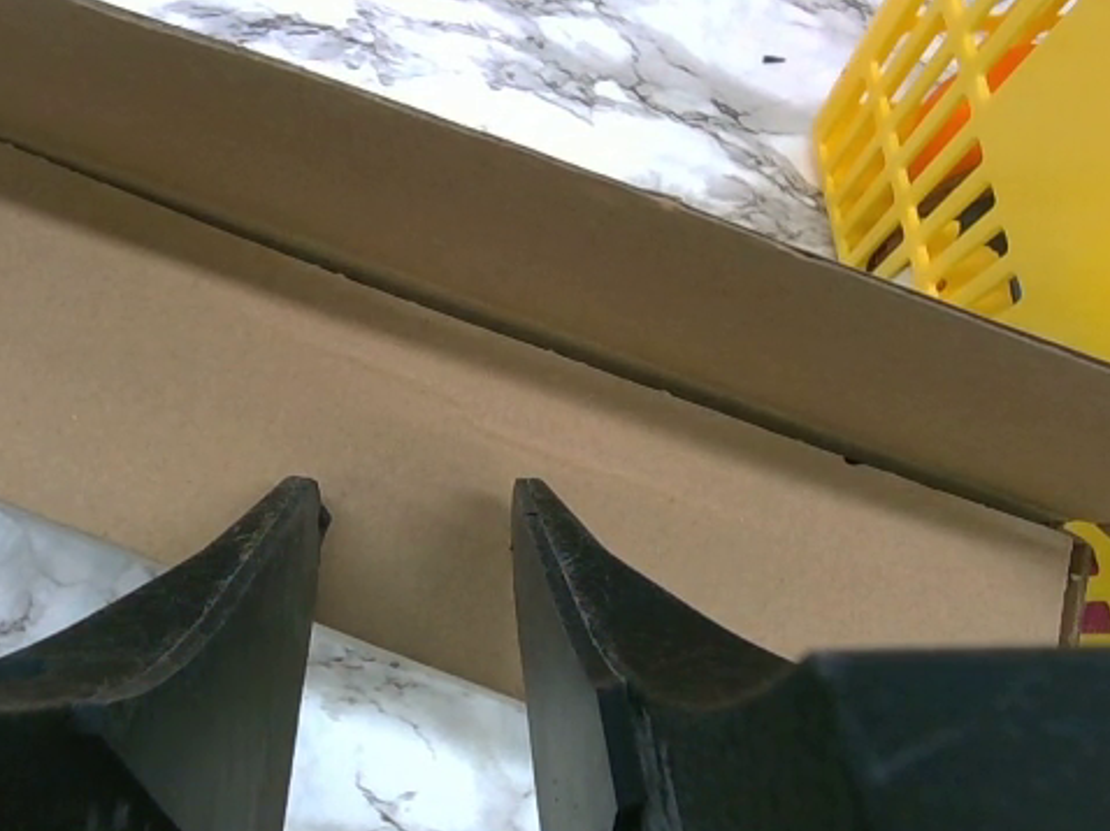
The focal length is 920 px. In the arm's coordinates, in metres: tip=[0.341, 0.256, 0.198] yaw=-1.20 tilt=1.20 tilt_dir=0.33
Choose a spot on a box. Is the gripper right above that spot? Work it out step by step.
Box: at (82, 261)
Where the gripper would land: (408, 511)
Offset right in the picture ≈ -0.057 m
Offset up in the picture ≈ 0.043 m
Picture right, in the arm's axes = (cos(yaw), sin(yaw)) = (cos(-1.20), sin(-1.20)) = (0.362, -0.932)
Picture up, in the arm's axes = (-sin(yaw), cos(yaw)) = (0.932, 0.362)
Move = offset right × picture right + offset up × picture up = -0.057 × (0.362, -0.932) + 0.043 × (0.932, 0.362) = (0.019, 0.069) m
Goal = tip + move = (0.341, 0.256) + (0.019, 0.069) = (0.360, 0.325) m
Length of the move = √(0.019² + 0.069²) = 0.072 m
Lined up (within 0.02 m)? 0.072 ≥ 0.02, so no
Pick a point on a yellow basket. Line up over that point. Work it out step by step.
Yellow basket: at (1002, 152)
Where the gripper would land: (408, 511)
Offset right in the picture ≈ 0.175 m
Offset up in the picture ≈ 0.116 m
Picture right, in the arm's axes = (cos(yaw), sin(yaw)) = (cos(-1.20), sin(-1.20)) = (0.362, -0.932)
Picture up, in the arm's axes = (-sin(yaw), cos(yaw)) = (0.932, 0.362)
Move = offset right × picture right + offset up × picture up = 0.175 × (0.362, -0.932) + 0.116 × (0.932, 0.362) = (0.171, -0.121) m
Goal = tip + move = (0.341, 0.256) + (0.171, -0.121) = (0.512, 0.135) m
Length of the move = √(0.171² + (-0.121)²) = 0.209 m
Lined up already (within 0.02 m)? 0.209 ≥ 0.02, so no
